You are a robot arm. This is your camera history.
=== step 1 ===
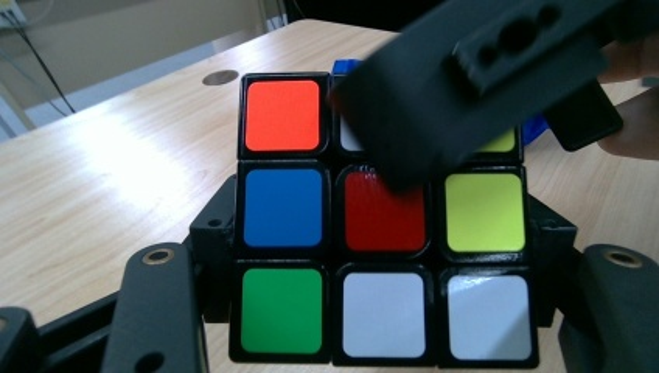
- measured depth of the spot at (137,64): 1438 mm.
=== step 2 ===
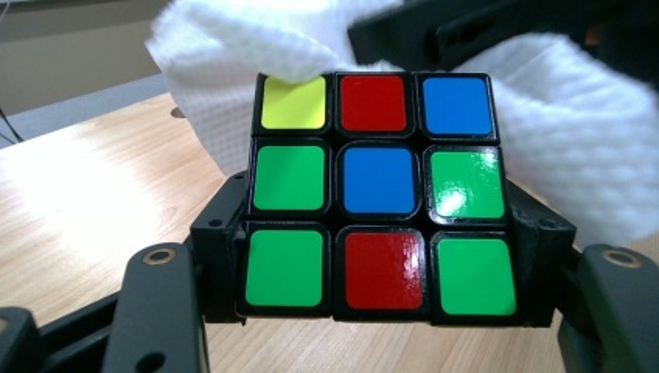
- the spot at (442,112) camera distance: 84 mm.
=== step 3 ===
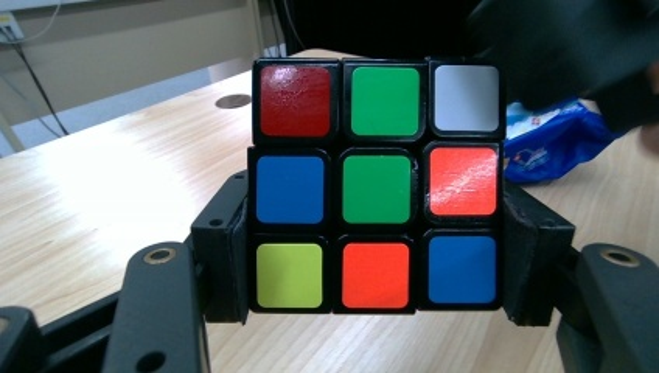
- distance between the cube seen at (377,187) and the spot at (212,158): 286 mm.
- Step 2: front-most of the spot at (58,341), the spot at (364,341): The spot at (58,341).
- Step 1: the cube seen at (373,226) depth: 69 mm.
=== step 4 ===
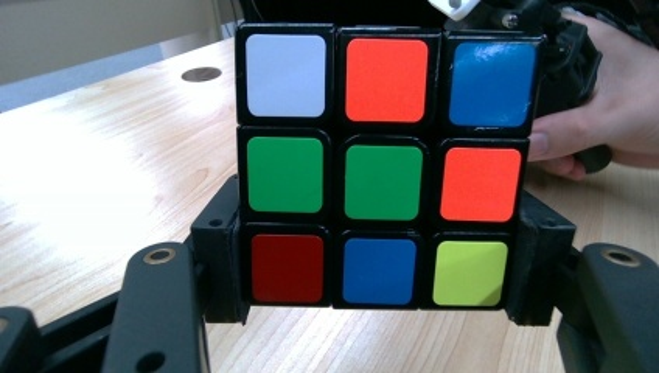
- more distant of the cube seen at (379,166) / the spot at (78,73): The spot at (78,73).
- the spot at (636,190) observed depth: 257 mm.
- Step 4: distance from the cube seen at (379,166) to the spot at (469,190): 21 mm.
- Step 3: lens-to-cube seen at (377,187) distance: 81 mm.
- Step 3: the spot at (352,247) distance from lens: 82 mm.
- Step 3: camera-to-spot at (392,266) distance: 81 mm.
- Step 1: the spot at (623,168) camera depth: 250 mm.
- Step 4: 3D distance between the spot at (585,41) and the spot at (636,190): 160 mm.
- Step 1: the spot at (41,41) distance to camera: 1162 mm.
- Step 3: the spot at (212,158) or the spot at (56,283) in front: The spot at (56,283).
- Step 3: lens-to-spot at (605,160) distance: 299 mm.
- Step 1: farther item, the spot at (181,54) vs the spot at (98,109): The spot at (181,54).
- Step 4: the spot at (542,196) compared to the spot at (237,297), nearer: The spot at (237,297).
